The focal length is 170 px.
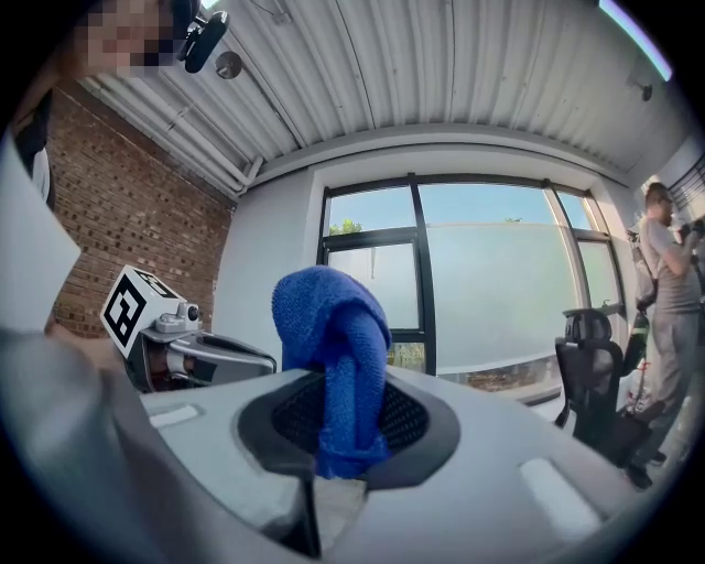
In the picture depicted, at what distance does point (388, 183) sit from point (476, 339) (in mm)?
1672

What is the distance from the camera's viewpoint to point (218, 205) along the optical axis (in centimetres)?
150.9

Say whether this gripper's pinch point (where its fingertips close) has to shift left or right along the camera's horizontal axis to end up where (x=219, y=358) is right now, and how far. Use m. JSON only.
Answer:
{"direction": "left", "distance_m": 0.110}

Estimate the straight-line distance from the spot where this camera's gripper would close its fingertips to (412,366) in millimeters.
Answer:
1351

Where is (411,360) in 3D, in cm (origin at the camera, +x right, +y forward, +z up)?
(46.1, 121.7, -63.4)

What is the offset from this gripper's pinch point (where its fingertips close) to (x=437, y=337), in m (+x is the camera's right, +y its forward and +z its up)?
(0.662, 1.073, -0.384)

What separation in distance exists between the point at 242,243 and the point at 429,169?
80.91 inches

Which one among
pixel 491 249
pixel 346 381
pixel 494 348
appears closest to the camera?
pixel 346 381

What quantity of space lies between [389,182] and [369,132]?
0.54m

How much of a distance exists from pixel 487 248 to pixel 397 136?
4.212 ft

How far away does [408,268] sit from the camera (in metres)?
1.35

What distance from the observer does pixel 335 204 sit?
172.9 cm

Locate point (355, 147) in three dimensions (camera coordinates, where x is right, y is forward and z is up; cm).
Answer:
(1.5, 131.7, 126.7)

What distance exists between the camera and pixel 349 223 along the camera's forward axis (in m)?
1.62

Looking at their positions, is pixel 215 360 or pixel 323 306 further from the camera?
pixel 215 360

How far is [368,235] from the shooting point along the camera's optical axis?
146.2 centimetres

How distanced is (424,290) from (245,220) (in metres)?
1.96

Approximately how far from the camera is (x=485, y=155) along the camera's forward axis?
3.638 ft

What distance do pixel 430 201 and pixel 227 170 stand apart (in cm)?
204.5

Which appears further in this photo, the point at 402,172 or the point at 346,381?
the point at 402,172

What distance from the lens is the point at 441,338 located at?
3.845ft

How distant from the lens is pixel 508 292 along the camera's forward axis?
1.09 m

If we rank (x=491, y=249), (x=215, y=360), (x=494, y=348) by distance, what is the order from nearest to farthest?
(x=215, y=360), (x=494, y=348), (x=491, y=249)

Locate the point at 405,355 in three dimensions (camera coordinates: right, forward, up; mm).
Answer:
(420, 1240, -593)

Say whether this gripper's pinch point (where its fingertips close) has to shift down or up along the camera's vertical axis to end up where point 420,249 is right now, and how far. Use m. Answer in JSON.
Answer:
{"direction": "up", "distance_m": 0.316}

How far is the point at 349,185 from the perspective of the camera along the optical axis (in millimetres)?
1693
